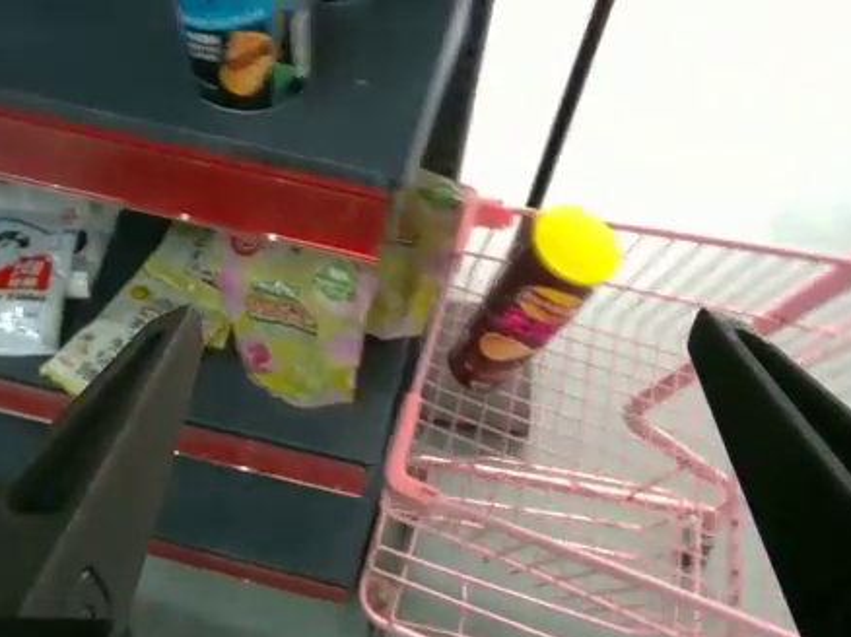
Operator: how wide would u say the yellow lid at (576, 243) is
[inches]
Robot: I'd estimate 2.7 inches.
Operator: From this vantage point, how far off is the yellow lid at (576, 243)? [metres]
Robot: I'd say 0.462 metres.
